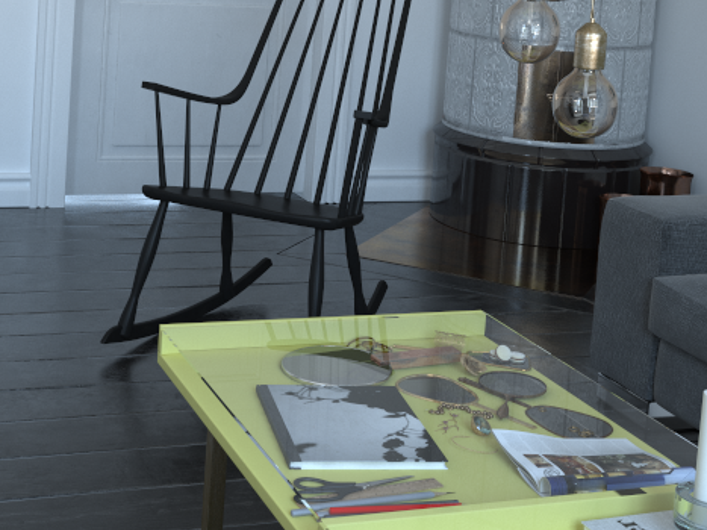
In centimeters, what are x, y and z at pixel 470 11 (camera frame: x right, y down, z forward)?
(41, -87, 462)

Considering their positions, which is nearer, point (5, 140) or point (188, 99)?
point (188, 99)

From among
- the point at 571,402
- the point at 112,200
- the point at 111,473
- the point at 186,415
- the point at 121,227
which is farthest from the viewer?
the point at 571,402

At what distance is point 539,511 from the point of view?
10.7 m

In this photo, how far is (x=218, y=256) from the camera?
417 cm

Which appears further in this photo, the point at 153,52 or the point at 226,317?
the point at 153,52

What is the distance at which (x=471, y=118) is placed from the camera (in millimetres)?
4674

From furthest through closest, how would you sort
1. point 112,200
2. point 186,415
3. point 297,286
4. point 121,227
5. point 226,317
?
point 112,200 > point 121,227 > point 297,286 > point 226,317 > point 186,415

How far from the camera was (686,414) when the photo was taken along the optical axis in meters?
2.95

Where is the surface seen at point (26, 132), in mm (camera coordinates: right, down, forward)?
(-1117, -440, 4499)

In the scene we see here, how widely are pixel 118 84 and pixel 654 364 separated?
2.31 m

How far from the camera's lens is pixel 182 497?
2.57 meters

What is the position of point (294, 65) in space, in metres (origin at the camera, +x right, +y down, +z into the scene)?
(-0.21, -0.72, 4.88)

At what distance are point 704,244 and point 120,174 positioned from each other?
2.34 metres

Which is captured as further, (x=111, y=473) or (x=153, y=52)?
(x=153, y=52)

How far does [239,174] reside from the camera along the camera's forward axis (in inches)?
194

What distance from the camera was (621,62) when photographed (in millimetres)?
4557

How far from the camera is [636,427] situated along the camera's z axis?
37.8 feet

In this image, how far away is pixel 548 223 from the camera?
4612 mm

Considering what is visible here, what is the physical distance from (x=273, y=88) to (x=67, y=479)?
2.53 m

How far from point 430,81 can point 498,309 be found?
1417 mm

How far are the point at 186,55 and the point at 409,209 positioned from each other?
101 centimetres

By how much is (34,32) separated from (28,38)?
3 cm
